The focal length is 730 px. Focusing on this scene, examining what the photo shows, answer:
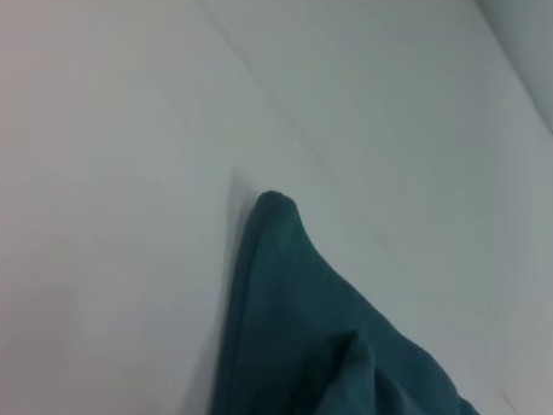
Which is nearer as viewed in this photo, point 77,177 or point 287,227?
point 77,177

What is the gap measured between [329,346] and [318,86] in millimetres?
160

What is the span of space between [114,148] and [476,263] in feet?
1.076

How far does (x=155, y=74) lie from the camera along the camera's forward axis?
0.881 feet

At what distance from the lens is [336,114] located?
0.396m

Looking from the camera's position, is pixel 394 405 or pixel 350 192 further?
pixel 350 192

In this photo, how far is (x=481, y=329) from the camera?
45.4cm

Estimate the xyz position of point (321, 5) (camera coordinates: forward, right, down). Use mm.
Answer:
(440, 27, -121)

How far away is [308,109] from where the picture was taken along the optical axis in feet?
1.209

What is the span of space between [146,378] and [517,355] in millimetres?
354

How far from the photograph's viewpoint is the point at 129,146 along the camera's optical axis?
24.1 centimetres

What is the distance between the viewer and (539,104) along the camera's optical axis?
942mm

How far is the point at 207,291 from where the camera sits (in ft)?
0.805

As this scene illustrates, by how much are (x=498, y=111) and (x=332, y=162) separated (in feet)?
1.408

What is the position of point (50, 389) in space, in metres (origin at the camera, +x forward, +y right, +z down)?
(0.181, -0.055, 0.044)

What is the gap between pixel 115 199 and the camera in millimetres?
225

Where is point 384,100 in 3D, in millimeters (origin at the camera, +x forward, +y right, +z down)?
(468, 69, -68)

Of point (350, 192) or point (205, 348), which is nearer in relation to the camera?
point (205, 348)

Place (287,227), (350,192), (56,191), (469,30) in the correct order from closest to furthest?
(56,191) < (287,227) < (350,192) < (469,30)

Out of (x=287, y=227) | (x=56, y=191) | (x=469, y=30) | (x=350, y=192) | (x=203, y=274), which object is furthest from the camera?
(x=469, y=30)

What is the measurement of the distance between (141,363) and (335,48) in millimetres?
273

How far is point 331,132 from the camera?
381 millimetres

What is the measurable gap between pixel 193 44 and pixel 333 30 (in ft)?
0.530
